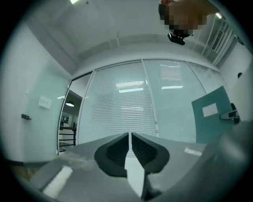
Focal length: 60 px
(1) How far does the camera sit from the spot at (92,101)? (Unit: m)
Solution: 0.860
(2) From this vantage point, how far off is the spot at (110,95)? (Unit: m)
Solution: 0.835
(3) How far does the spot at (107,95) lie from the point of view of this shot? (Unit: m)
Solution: 0.852
